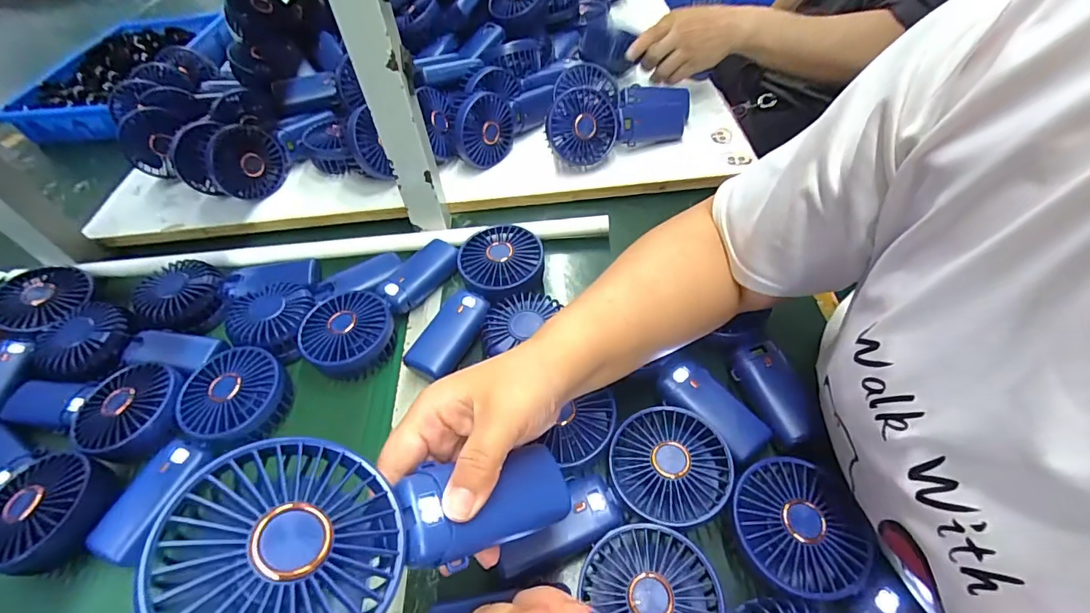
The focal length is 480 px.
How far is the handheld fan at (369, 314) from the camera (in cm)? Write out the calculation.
Opposite edges: (300, 353), (456, 268)
True span ~ 18.7 cm
Span in the image = sqrt((456 - 300)**2 + (353 - 268)**2) = 178 px
Depth = focal length * true span / span in the image = 480 * 18.7 / 178 = 50.4 cm
